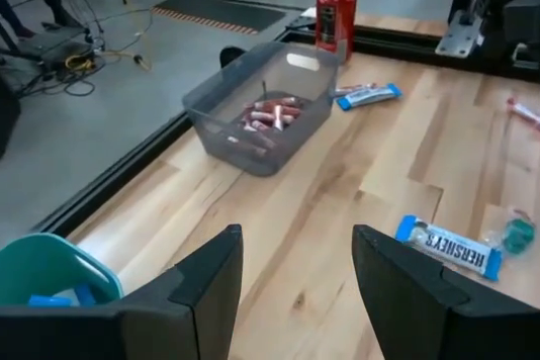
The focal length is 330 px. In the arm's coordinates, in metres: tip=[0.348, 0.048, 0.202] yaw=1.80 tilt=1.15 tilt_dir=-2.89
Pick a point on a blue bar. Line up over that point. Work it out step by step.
Blue bar: at (448, 248)
Going straight down, the gripper lands: below the picture
Offset right in the picture ≈ 0.151 m
Offset up in the picture ≈ 0.117 m
Picture right, in the arm's axes = (cos(yaw), sin(yaw)) = (cos(1.80), sin(1.80)) = (-0.227, 0.974)
Picture up, in the arm's axes = (-sin(yaw), cos(yaw)) = (-0.974, -0.227)
Move = offset right × picture right + offset up × picture up = 0.151 × (-0.227, 0.974) + 0.117 × (-0.974, -0.227) = (-0.148, 0.121) m
Goal = tip + move = (0.348, 0.048) + (-0.148, 0.121) = (0.200, 0.169) m
Distance to move = √((-0.148)² + 0.121²) = 0.191 m
Lined up already (within 0.02 m)? 0.191 ≥ 0.02, so no
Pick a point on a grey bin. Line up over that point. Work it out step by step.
Grey bin: at (266, 111)
Going straight down, the gripper lands: below the picture
Offset right in the picture ≈ -0.025 m
Offset up in the picture ≈ 0.360 m
Picture right, in the arm's axes = (cos(yaw), sin(yaw)) = (cos(1.80), sin(1.80)) = (-0.227, 0.974)
Picture up, in the arm's axes = (-sin(yaw), cos(yaw)) = (-0.974, -0.227)
Move = offset right × picture right + offset up × picture up = -0.025 × (-0.227, 0.974) + 0.360 × (-0.974, -0.227) = (-0.345, -0.106) m
Goal = tip + move = (0.348, 0.048) + (-0.345, -0.106) = (0.003, -0.058) m
Distance to move = √((-0.345)² + (-0.106)²) = 0.361 m
Lined up already (within 0.02 m)? 0.361 ≥ 0.02, so no
